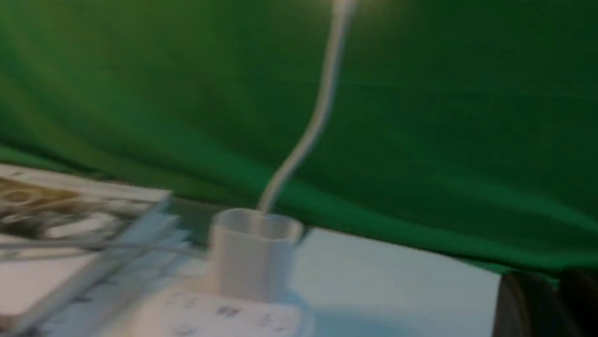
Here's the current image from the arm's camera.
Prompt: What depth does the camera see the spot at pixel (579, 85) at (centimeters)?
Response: 56.5 cm.

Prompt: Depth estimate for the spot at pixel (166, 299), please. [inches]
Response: 19.0 in.

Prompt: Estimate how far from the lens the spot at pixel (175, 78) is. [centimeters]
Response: 69.5 cm.

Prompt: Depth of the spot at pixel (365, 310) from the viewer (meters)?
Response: 0.547 m.

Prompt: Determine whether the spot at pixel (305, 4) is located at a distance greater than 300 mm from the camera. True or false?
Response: True.

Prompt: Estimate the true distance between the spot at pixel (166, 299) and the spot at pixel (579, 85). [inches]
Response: 16.9 in.

